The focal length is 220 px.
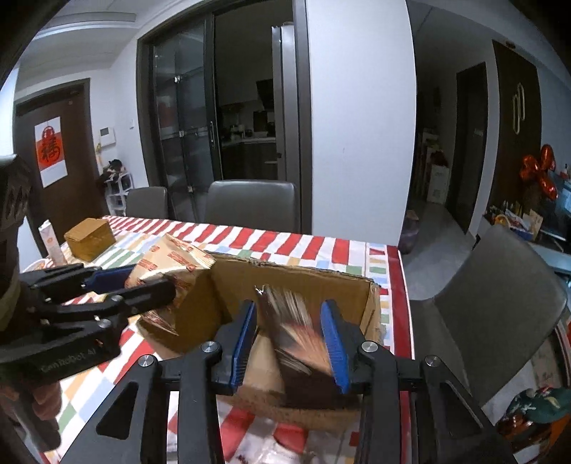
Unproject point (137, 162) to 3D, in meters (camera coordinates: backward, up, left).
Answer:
(-1.653, 0.810, 1.468)

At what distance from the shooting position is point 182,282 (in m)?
0.14

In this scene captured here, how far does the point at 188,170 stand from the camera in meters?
1.68

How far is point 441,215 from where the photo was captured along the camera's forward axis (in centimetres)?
245.3

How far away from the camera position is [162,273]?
0.14m

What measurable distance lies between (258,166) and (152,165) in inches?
77.39

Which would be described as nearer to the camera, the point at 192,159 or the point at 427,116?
the point at 192,159

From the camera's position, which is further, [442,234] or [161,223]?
[442,234]

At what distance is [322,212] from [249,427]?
1.29 m

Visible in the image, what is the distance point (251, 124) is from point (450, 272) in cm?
362.4

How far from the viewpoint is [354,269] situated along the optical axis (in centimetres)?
48.4

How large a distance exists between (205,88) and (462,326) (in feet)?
6.40

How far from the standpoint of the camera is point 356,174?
46.85 inches

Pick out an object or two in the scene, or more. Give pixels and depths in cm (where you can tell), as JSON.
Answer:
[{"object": "dark packet", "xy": [296, 328], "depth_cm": 11.1}, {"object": "wooden block", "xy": [89, 238]}]

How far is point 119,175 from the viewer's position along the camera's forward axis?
1.63 metres

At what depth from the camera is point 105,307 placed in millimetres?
83

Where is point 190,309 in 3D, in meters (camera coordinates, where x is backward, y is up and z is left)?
(-0.272, -0.087, 0.134)

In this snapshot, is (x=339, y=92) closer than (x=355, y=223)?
Yes
